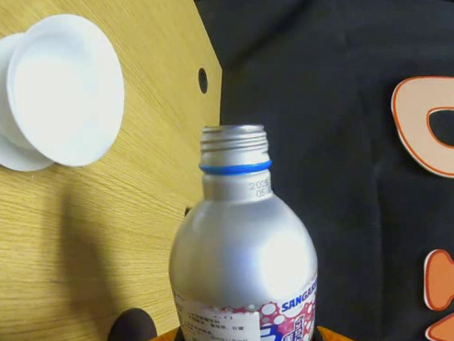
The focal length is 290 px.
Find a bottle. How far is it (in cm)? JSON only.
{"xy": [242, 251], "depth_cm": 9.5}
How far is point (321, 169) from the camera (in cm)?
48.0
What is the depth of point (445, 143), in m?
0.431
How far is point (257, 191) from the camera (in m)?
0.103
